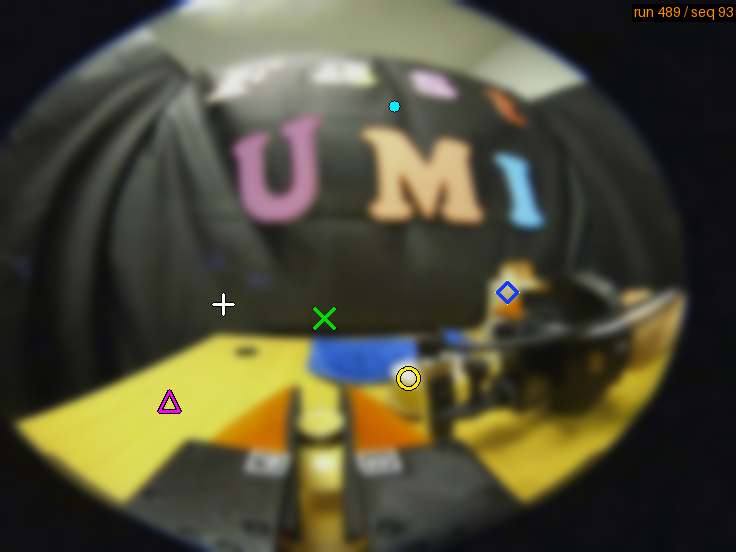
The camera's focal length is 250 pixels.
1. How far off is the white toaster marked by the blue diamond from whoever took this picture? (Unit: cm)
The depth is 54.7 cm.
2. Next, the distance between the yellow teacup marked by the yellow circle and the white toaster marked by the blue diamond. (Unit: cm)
It comes to 43.0 cm.
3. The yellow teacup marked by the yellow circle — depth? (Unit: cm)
25.8 cm or so.
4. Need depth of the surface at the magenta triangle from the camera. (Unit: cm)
Depth: 19.6 cm.
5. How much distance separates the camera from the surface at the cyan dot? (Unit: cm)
Around 61.8 cm.
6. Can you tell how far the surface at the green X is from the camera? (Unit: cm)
Somewhere near 62.1 cm.
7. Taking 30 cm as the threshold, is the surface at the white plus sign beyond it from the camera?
Yep.
